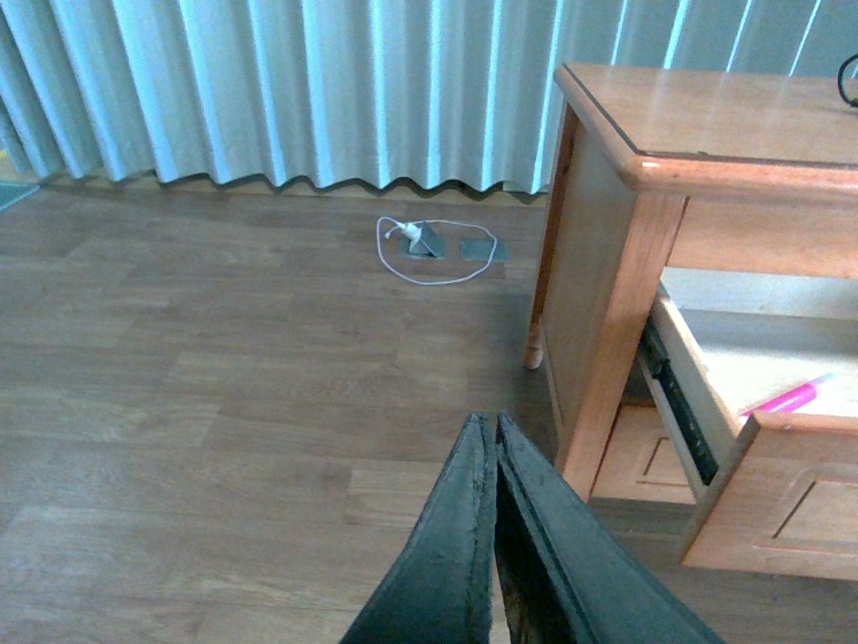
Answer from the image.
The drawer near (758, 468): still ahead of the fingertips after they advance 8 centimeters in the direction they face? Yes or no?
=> yes
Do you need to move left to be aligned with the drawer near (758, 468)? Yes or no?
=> no
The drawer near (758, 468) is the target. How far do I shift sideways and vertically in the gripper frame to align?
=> 18.4 centimeters right, then 16.0 centimeters down
